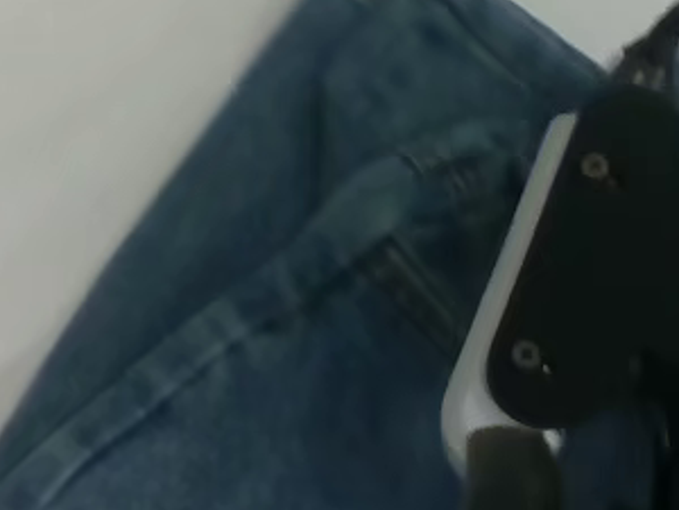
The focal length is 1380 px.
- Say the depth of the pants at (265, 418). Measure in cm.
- Roughly 36.3 centimetres.
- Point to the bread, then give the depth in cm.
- I can't see the bread here.
